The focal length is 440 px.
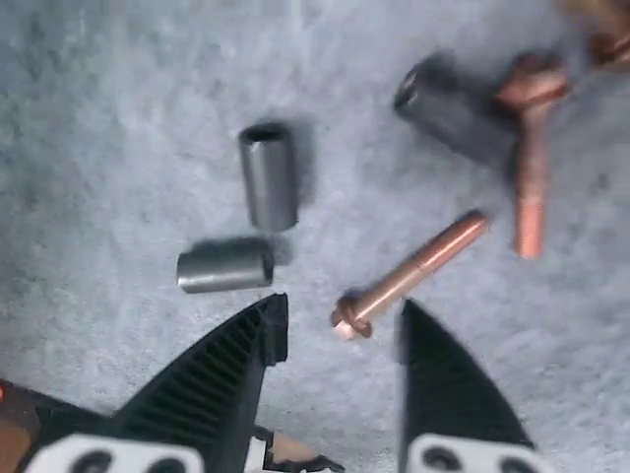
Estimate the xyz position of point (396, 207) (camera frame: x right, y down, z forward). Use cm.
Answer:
(2.7, -1.1, 16.7)

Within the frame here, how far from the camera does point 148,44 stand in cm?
13.6

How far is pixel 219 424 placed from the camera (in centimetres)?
8.5

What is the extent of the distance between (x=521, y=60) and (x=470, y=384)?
0.10 metres

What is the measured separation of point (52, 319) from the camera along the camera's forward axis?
0.676 ft

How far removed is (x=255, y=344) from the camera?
11.0cm

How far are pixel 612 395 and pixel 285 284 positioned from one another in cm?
17.9

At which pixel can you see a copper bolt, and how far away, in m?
(414,267), 0.173 m

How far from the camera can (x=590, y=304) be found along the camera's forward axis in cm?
19.2

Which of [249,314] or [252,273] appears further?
[252,273]

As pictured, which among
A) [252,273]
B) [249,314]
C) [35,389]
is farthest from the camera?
[35,389]

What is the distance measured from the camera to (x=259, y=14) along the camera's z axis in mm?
131

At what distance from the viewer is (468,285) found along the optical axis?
187 millimetres

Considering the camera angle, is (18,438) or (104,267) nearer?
(104,267)

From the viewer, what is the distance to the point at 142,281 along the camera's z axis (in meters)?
0.19

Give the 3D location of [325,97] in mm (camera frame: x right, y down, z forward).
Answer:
(0, -45, 144)

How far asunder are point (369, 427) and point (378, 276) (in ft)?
0.36

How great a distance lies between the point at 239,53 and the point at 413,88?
0.05 metres
